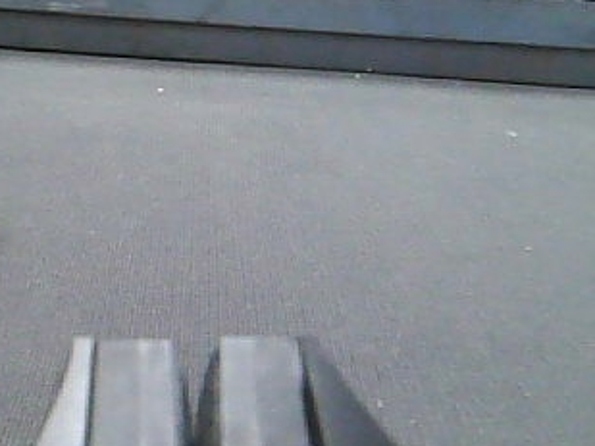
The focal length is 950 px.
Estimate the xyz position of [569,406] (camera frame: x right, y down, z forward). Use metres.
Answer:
(0.118, 0.080, 0.445)

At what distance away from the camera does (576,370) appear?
18.77 inches

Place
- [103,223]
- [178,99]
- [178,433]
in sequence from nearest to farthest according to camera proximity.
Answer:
[178,433] → [103,223] → [178,99]

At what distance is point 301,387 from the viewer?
102 millimetres

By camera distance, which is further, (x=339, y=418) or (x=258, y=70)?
(x=258, y=70)

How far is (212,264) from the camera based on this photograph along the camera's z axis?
54.4 cm

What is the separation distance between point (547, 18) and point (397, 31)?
5.85 inches

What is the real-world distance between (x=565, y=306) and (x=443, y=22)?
1.666 ft

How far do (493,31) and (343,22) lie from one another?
0.15 metres

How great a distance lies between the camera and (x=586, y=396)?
453 mm

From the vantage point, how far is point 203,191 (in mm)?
647

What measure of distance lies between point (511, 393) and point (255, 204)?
0.782 feet

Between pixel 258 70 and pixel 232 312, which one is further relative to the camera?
pixel 258 70

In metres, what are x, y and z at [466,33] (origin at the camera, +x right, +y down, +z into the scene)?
(0.170, -0.193, 0.973)

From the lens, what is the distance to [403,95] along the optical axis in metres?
0.88

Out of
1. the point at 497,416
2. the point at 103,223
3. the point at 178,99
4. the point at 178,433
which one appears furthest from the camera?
the point at 178,99

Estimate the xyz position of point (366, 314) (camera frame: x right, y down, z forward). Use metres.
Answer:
(0.035, 0.047, 0.507)

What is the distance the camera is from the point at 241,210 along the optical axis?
0.62 m

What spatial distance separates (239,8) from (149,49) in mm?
140

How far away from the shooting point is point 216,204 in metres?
0.63

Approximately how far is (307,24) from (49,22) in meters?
0.34

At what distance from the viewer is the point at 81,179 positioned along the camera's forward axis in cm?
64.9

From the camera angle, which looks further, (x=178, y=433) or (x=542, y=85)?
(x=542, y=85)
